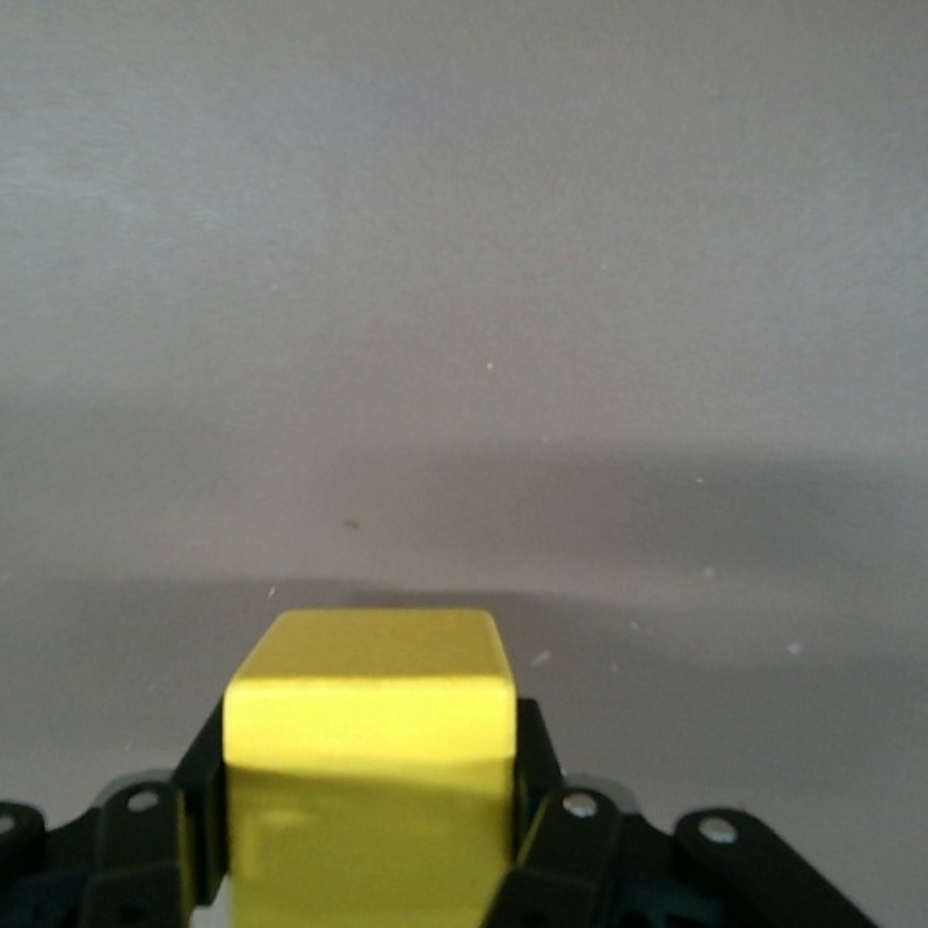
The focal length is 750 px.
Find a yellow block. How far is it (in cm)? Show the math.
Position in the image: (366, 716)
Endpoints: (229, 768), (511, 768)
Size in the image = 511 - 229 = 282 px
Real size ≈ 4.9 cm
Distance from the camera = focal length × real size / size in the image = 750 × 4.9 / 282 = 13.0 cm
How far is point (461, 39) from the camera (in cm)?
19.1
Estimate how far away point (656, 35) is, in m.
0.190
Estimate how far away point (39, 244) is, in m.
0.201
